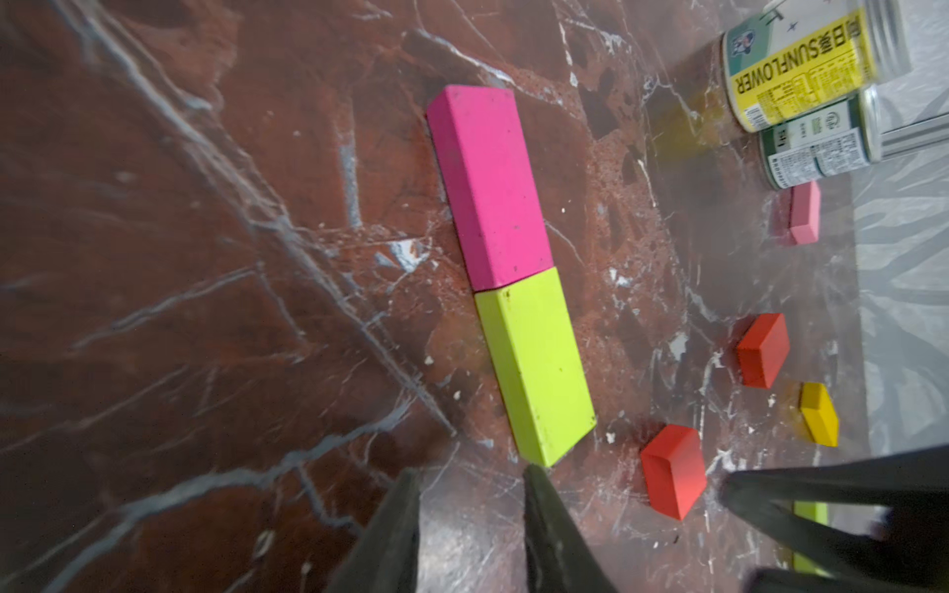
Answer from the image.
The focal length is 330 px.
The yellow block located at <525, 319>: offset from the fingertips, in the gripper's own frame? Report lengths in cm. The hand-frame displacement from the fingertips to the yellow block located at <525, 319> is 1.8 centimeters right, 3.1 centimeters up and 3.4 centimeters forward.
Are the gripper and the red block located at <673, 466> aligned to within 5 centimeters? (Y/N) N
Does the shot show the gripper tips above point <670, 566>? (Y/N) Y.
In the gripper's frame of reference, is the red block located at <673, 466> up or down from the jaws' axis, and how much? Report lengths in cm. The gripper's vertical error to the red block located at <673, 466>, expressed in its own frame, is 5.1 centimeters down.
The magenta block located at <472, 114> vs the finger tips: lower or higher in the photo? The magenta block located at <472, 114> is higher in the photo.
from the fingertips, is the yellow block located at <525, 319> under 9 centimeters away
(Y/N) Y
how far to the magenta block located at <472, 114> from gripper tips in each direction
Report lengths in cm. Shift 0.0 centimeters right, 8.8 centimeters up and 5.6 centimeters forward.
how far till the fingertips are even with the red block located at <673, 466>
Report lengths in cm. 4.4 centimeters more.
